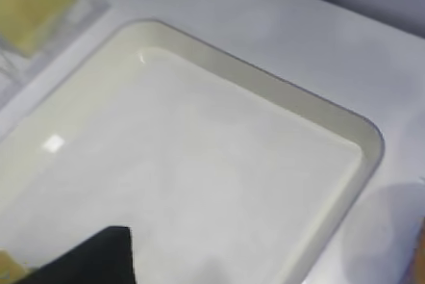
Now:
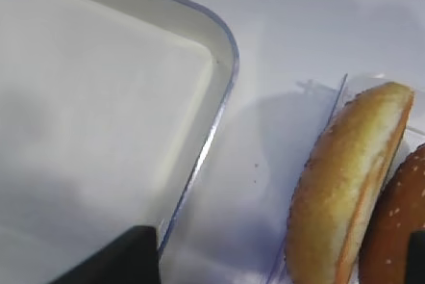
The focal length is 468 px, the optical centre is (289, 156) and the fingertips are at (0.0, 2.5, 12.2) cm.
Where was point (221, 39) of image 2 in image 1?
[374, 140]
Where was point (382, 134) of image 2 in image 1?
out of view
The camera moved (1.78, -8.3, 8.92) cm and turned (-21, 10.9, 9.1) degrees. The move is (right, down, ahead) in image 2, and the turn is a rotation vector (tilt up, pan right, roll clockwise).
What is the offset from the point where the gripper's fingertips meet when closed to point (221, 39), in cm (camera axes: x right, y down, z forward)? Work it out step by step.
Same point in image 1: (374, 140)
Lens distortion: small
Without the rotation = (374, 140) rotated by (21, -10.9, -9.1) degrees = (269, -48)
Parallax in y = -48 − 39 = -87 px
Pixels from centre = -48 − 156 = -204 px
Depth = (focal length × move down − pixels from centre × move ahead) / parallax = (468 × (-8.3) − (-204) × 8.92) / (-87) = (-3884.4 − (-1819.68)) / (-87) = -2064.72 / (-87) = 23.7 cm
Right of the camera = (x − centre x) × depth / focal length = (221 − 289) × 23.7 / 468 = -3.4 cm
Down from the camera = (y − centre y) × depth / focal length = (39 − 156) × 23.7 / 468 = -5.9 cm
Offset = (right, down, depth) − fingertips = (-3.4, -5.9, 23.7) − (0.0, 2.5, 12.2) = (-3.4, -8.4, 11.5) cm
Between the fingers? no
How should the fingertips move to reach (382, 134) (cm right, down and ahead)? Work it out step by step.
Same point in image 1: out of view, so can't triangulate
Estimated depth ≈ 15.3 cm
Right of the camera = (x − centre x) × depth / focal length = (382 − 289) × 15.3 / 468 = 3.0 cm
Down from the camera = (y − centre y) × depth / focal length = (134 − 156) × 15.3 / 468 = -0.7 cm
Offset = (right, down, depth) − fingertips = (3.0, -0.7, 15.3) − (0.0, 2.5, 12.2) = (3.0, -3.2, 3.1) cm
Between the fingers? no
